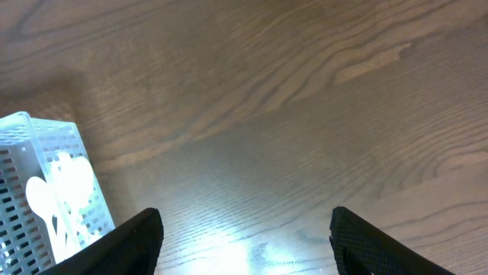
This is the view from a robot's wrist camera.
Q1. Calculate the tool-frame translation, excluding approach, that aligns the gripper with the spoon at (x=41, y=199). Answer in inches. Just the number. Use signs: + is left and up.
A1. 11.7, -6.5

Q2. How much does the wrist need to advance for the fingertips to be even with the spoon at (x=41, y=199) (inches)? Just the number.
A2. 8.5

